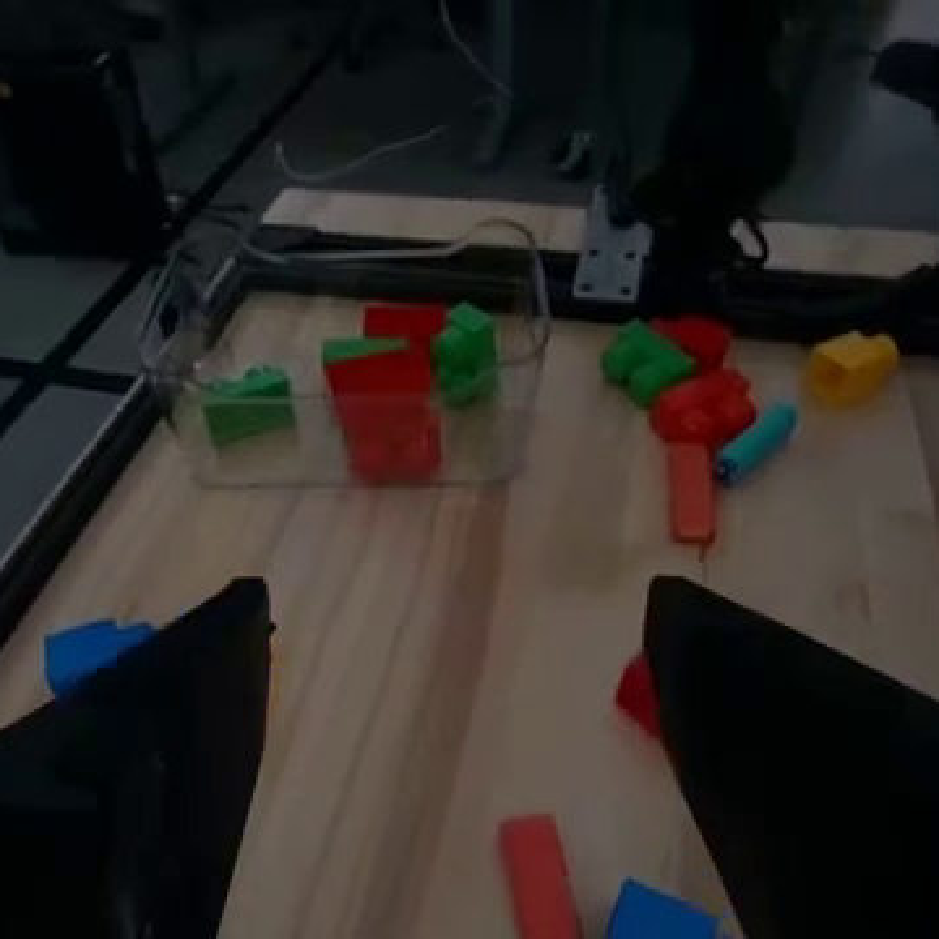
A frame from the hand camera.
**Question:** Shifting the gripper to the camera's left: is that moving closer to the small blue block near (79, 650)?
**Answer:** yes

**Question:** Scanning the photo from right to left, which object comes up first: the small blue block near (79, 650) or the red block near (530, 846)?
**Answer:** the red block

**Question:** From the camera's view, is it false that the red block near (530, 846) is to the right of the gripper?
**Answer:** no

